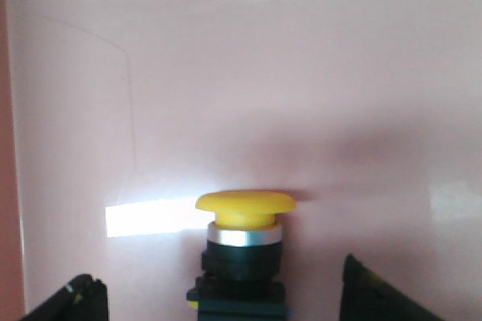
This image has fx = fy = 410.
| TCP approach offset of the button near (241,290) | 0.033 m |
